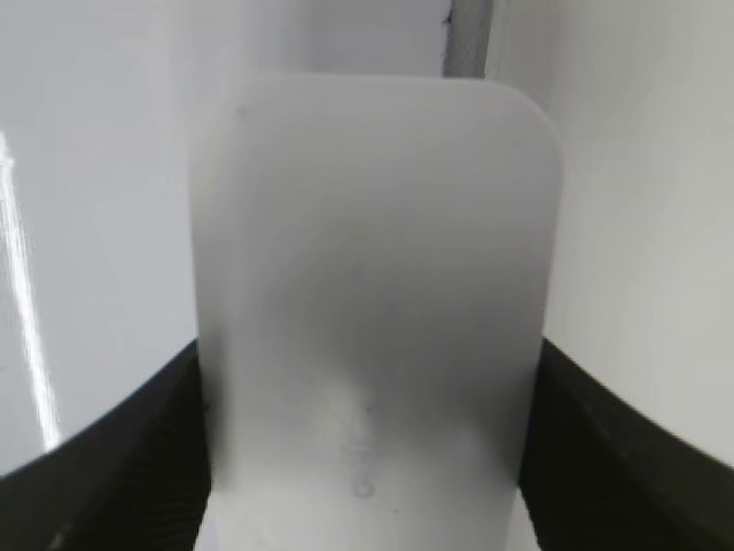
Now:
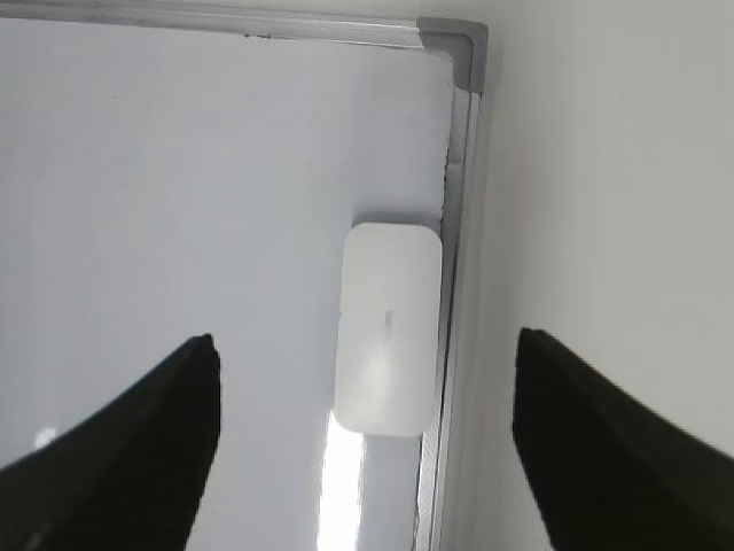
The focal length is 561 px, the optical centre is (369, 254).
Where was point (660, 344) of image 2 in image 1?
out of view
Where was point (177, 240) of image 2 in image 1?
out of view
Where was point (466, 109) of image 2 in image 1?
out of view
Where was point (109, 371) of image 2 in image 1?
out of view
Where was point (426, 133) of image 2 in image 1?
out of view
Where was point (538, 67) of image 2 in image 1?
out of view
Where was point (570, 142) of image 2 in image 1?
out of view
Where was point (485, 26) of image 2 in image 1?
out of view
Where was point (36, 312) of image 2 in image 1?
out of view
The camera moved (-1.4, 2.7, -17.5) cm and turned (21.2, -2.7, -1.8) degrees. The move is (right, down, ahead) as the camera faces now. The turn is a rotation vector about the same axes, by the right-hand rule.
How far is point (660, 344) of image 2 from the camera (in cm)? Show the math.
Same point in image 1: out of view, so can't triangulate
Estimated depth ~ 36.8 cm
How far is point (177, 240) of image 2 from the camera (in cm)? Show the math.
Same point in image 1: out of view, so can't triangulate
Estimated depth ~ 38.8 cm
